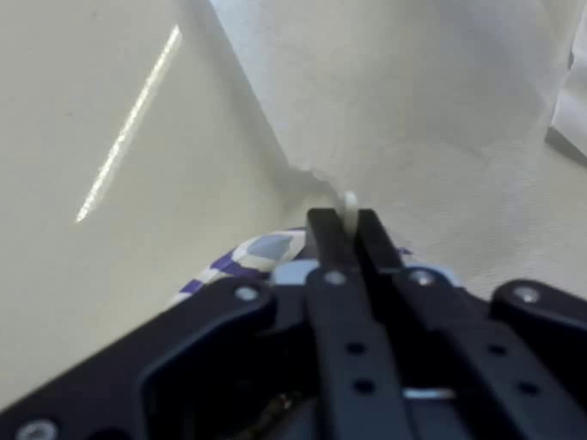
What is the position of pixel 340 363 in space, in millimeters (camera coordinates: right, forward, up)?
(7, 96, -21)

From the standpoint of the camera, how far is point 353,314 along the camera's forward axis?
0.375 feet

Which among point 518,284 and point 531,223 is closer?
point 518,284

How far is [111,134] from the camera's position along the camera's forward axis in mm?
226

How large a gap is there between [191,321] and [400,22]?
222mm

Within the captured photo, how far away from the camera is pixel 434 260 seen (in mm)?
286

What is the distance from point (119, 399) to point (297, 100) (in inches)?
7.44

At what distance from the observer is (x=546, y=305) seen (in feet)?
0.402

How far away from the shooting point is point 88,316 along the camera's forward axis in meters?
0.216

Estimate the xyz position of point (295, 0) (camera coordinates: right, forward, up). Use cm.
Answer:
(0.1, 26.7, 9.4)

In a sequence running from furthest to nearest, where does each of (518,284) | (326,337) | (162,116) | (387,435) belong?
(162,116) > (518,284) > (326,337) > (387,435)

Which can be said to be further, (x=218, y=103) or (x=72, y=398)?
(x=218, y=103)

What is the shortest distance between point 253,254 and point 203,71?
0.083 m

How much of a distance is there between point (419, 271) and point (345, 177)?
13.8 centimetres

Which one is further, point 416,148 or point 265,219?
point 416,148

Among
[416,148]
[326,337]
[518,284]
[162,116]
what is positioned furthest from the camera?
[416,148]

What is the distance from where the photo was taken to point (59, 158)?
0.216 metres

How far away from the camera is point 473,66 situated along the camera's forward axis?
30.8 centimetres

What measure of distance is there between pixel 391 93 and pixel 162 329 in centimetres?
20.3

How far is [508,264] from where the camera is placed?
30.4 cm

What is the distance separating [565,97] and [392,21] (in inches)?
4.13

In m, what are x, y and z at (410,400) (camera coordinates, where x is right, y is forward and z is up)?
(0.017, 0.099, -0.027)

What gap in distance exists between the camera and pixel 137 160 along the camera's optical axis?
22.9cm
